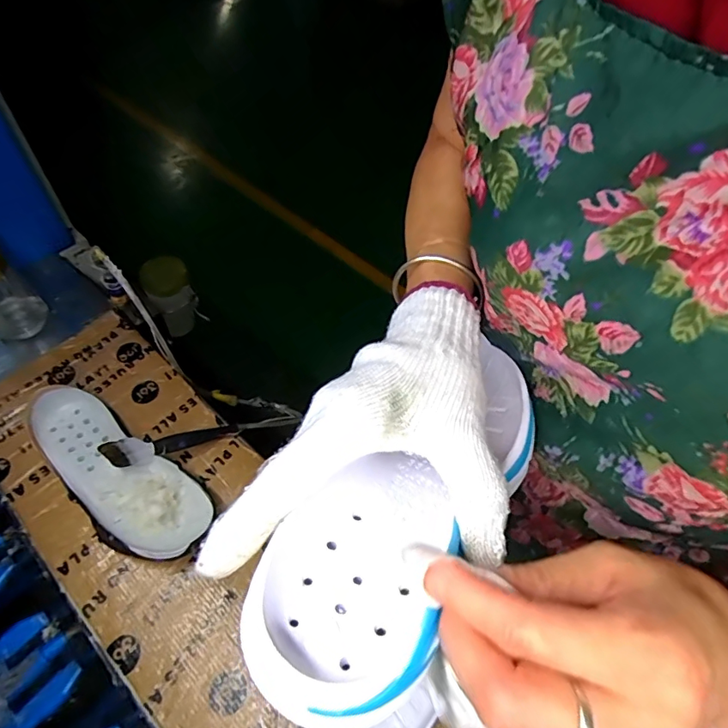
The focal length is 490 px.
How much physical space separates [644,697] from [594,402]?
0.126 meters

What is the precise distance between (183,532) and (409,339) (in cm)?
37.9

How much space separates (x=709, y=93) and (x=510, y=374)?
0.189 metres

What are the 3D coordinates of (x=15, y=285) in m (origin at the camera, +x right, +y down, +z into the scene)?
(-0.504, -0.114, 0.684)

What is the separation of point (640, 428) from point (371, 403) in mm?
116

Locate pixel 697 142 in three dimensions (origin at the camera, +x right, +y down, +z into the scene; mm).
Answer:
(101, -67, 149)

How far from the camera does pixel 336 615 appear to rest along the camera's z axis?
204mm

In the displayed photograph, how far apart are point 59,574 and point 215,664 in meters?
0.190

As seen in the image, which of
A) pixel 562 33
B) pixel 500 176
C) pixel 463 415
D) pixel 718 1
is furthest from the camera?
pixel 463 415

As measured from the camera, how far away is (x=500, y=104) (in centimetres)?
20.3

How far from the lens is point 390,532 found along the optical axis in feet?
0.760

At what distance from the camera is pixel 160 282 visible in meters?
0.784

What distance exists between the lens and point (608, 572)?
18.6 centimetres

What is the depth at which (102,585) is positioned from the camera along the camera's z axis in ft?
1.673

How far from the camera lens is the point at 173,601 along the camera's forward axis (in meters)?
0.505

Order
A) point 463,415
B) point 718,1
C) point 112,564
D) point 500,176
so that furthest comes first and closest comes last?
point 112,564, point 463,415, point 500,176, point 718,1

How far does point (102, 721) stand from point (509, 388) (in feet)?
2.269

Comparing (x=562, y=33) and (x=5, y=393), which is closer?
(x=562, y=33)

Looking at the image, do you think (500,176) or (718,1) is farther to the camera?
(500,176)

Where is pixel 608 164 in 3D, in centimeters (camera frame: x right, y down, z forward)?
(8.4, -6.9, 16.8)

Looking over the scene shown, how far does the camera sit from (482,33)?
0.212m

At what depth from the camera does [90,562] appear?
0.520 meters

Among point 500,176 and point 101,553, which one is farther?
point 101,553
